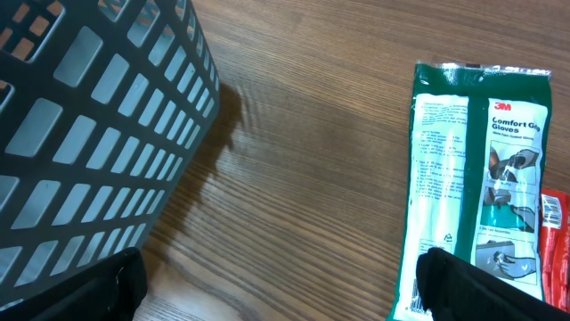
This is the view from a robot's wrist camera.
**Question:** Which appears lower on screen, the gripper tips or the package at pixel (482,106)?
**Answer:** the gripper tips

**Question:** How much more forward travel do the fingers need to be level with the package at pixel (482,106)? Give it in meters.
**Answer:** 0.23

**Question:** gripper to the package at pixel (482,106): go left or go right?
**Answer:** right

